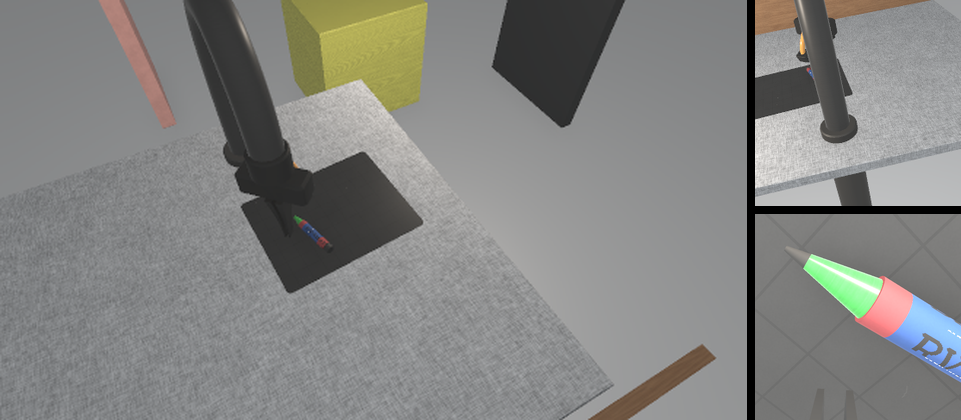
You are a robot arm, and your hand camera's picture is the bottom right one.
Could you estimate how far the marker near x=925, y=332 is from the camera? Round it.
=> approximately 9 centimetres
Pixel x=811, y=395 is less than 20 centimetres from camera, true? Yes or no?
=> yes
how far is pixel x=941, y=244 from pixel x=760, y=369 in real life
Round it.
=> approximately 8 centimetres
